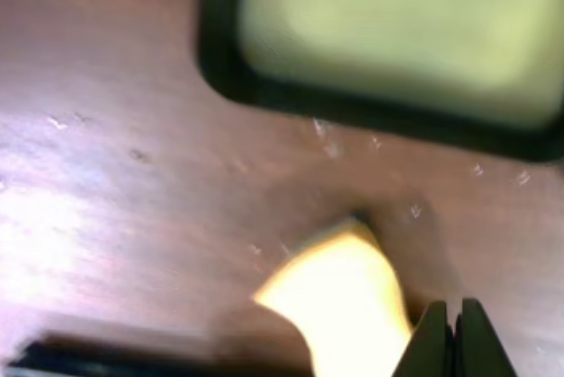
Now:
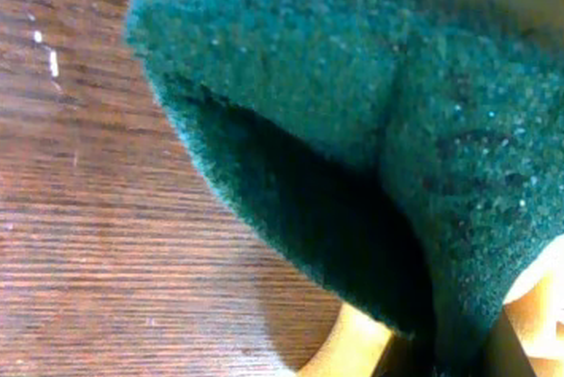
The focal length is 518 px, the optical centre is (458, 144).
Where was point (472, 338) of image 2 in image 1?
on the gripper
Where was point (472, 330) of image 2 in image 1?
on the gripper
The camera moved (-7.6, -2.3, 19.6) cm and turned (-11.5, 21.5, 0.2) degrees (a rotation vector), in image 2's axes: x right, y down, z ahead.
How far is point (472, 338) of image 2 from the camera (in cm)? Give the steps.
Same point in image 1: it moves with the camera, so can't triangulate
Depth by eye ≈ 7.4 cm
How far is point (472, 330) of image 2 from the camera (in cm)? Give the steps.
Same point in image 1: it moves with the camera, so can't triangulate
Depth by eye ≈ 8.0 cm
